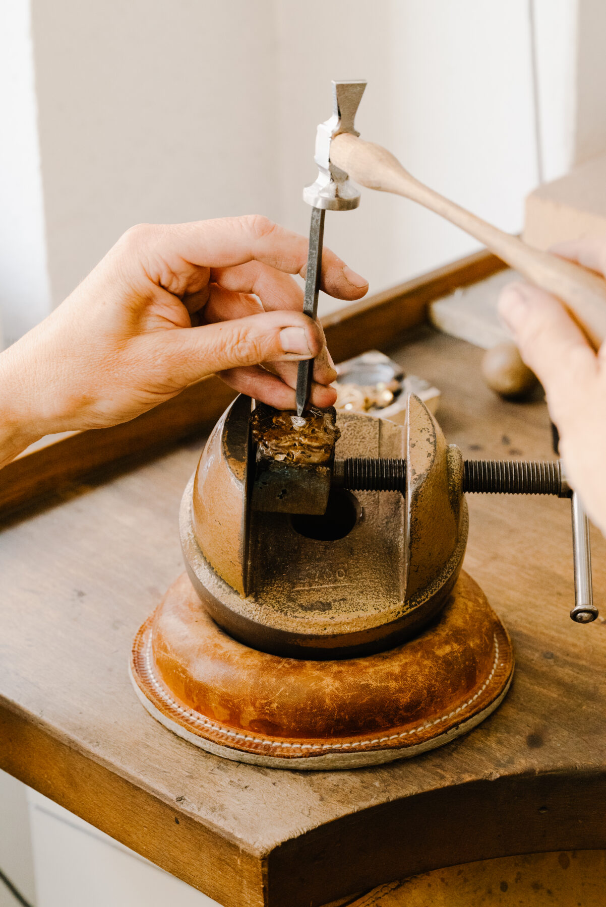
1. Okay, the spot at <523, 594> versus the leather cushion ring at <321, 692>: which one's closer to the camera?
The leather cushion ring at <321, 692>
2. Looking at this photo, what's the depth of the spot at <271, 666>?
63.4 cm
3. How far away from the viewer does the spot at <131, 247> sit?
63.1 cm
